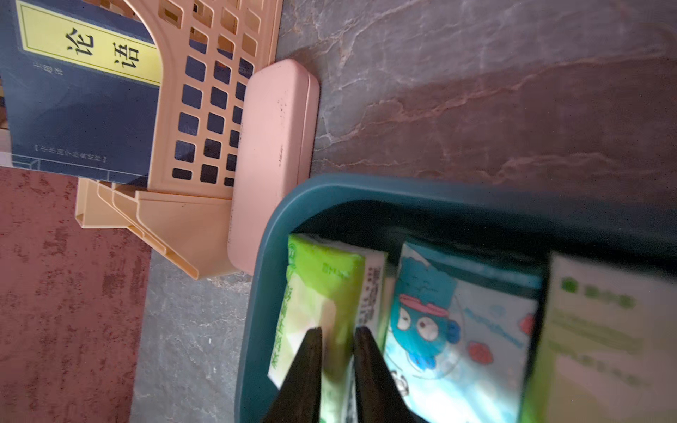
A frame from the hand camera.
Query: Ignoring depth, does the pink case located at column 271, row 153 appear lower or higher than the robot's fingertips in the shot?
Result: Higher.
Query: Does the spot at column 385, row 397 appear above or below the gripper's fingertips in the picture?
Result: Below.
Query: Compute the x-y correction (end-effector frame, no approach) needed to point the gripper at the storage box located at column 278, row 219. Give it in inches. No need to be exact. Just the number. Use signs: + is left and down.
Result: (1, -1)
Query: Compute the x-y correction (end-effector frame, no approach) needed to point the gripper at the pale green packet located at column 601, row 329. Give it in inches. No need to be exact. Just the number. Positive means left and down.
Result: (-3, -1)
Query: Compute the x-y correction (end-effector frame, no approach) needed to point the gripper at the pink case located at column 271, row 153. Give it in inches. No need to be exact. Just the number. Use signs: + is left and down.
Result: (2, -2)
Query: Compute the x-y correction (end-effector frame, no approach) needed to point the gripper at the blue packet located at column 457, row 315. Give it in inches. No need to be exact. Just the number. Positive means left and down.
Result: (-2, 0)
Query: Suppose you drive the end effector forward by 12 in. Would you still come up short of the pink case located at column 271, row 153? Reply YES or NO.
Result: NO.
